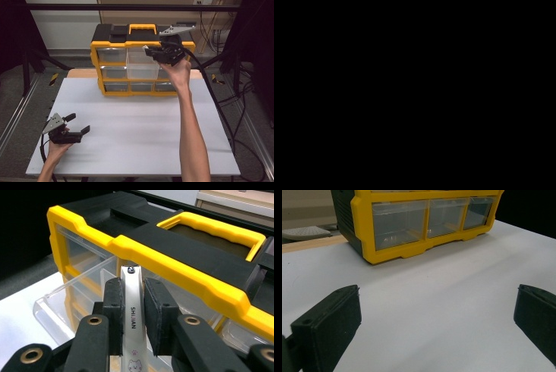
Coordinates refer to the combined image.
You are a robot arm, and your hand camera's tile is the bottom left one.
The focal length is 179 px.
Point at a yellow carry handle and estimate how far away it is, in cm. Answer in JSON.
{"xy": [210, 229], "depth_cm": 24.1}
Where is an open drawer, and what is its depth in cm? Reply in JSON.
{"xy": [67, 290], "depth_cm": 17.0}
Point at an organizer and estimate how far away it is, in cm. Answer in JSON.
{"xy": [173, 260], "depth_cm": 16.3}
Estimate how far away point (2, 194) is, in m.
1.135
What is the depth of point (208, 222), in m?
0.244
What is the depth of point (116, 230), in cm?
22.2
